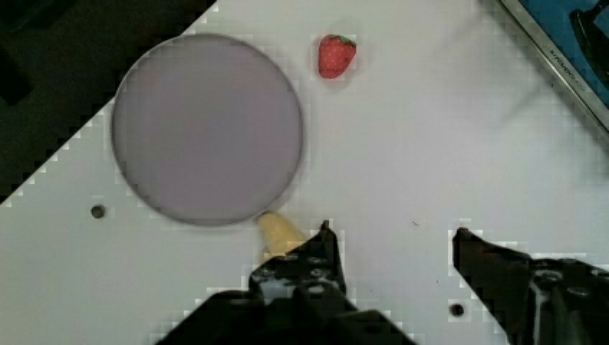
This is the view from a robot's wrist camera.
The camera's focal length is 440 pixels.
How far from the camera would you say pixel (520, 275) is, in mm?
131 millimeters, roughly.

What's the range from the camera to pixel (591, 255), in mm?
The camera is 564 millimeters from pixel (591, 255).

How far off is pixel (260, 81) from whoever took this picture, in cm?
That's 53.7 centimeters.

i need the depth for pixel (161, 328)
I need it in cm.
That's 55.1 centimeters.

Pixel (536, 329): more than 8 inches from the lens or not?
No

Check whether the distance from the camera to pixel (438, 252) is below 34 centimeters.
No

